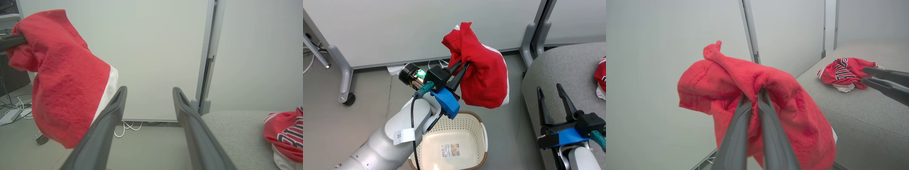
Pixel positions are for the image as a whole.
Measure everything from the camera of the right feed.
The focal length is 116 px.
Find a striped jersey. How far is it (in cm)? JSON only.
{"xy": [843, 71], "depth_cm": 42.2}
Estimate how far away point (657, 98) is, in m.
0.43
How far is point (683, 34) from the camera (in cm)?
45.3
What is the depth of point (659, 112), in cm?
44.6
